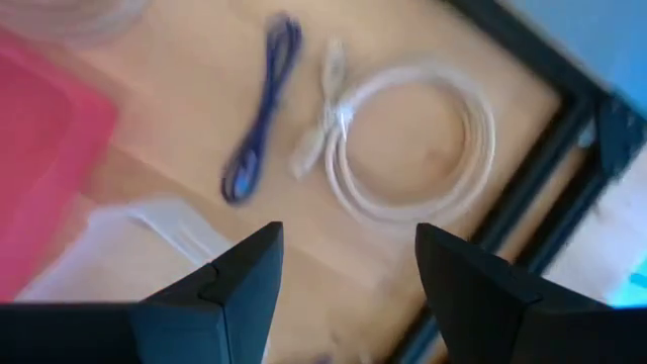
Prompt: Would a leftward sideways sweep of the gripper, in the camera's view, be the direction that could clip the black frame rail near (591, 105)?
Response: no

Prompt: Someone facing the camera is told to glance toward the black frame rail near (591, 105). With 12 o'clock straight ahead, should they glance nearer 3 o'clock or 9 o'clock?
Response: 9 o'clock

